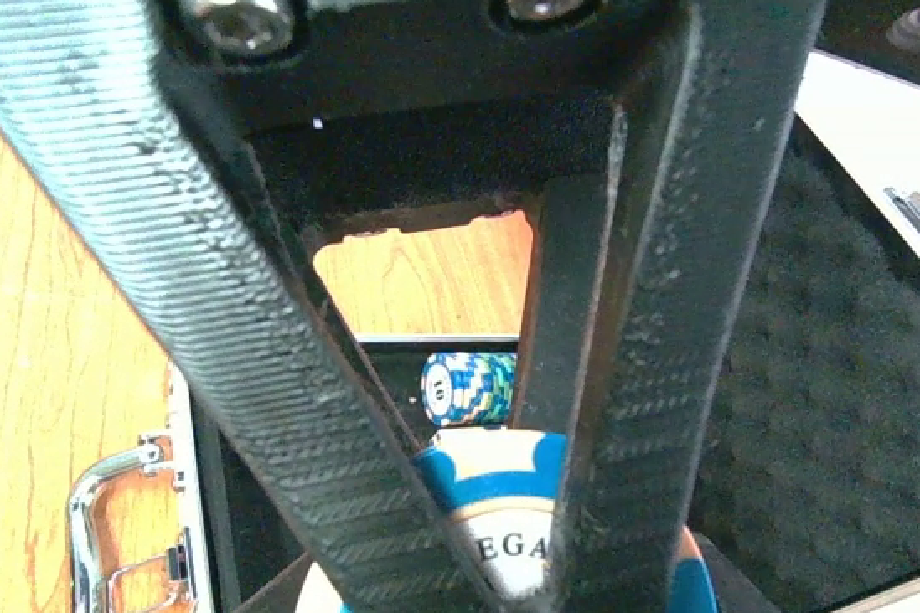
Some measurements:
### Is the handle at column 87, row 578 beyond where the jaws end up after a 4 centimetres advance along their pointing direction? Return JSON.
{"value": true}

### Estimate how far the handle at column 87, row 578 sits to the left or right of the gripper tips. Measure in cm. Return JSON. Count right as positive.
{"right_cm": -16.3}

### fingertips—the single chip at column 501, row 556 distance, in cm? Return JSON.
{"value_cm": 3.9}

